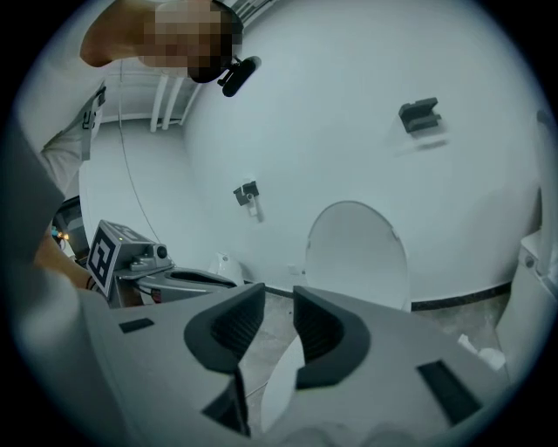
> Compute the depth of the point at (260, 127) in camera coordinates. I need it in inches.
about 31 in
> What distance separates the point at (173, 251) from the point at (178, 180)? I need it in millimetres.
about 934 mm
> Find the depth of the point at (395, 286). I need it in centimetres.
about 29 cm
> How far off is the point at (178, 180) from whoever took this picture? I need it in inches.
about 58 in
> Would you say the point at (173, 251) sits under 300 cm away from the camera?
yes
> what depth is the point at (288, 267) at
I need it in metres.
about 1.02 m
